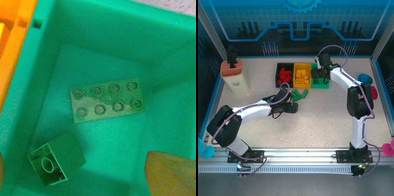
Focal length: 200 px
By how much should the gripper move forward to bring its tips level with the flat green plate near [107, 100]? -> Approx. 8.5 cm.
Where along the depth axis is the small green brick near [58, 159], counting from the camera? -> Approx. 15.2 cm.
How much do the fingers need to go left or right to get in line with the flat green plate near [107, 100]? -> Right: 3.1 cm.
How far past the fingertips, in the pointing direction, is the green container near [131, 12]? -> Approx. 6.8 cm.
